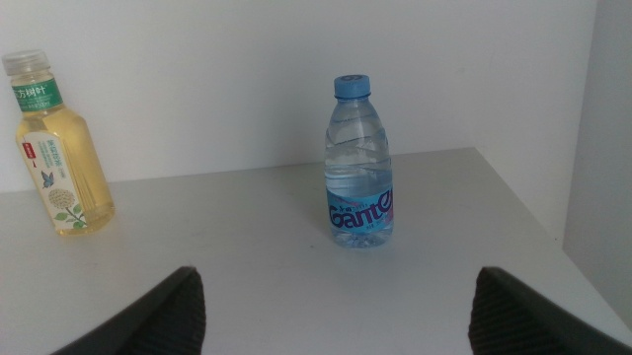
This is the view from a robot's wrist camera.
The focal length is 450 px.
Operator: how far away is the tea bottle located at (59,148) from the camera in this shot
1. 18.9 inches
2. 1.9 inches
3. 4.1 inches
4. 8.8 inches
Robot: 1
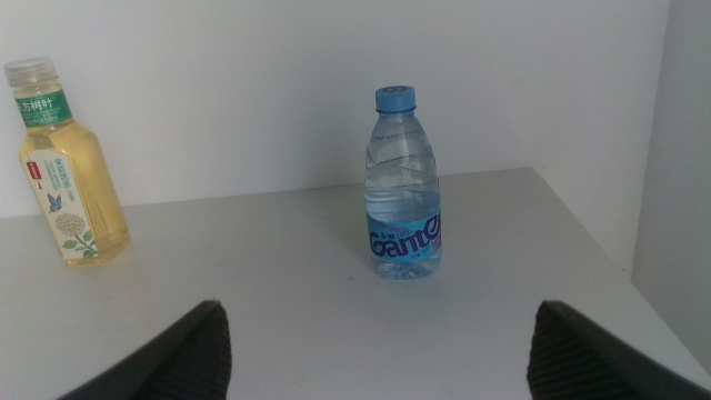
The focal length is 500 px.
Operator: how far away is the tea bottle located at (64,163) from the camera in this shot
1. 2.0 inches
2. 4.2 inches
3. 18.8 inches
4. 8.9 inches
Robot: 3
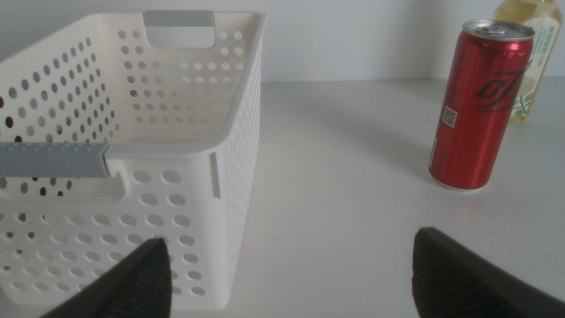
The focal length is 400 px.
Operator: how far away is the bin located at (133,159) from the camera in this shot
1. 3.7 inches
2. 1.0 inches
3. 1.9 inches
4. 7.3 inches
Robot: 4
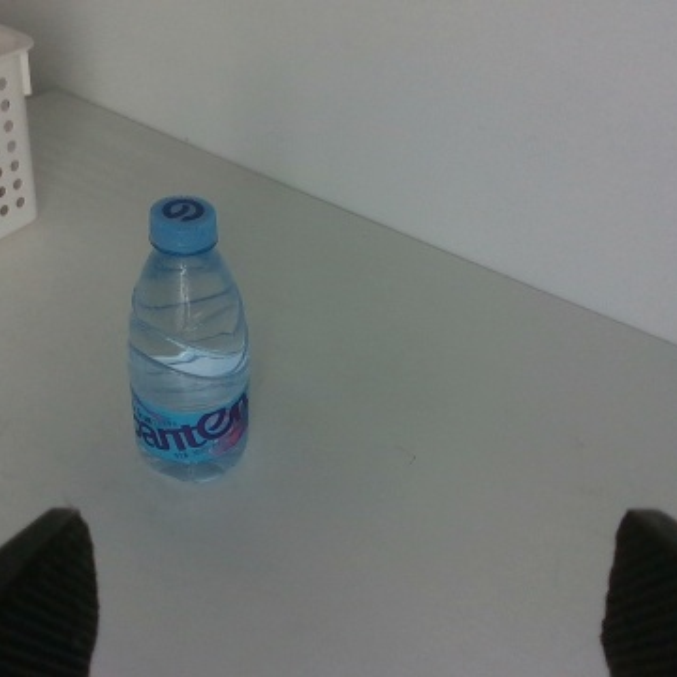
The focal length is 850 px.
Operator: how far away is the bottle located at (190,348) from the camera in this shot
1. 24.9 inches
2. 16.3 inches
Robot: 2
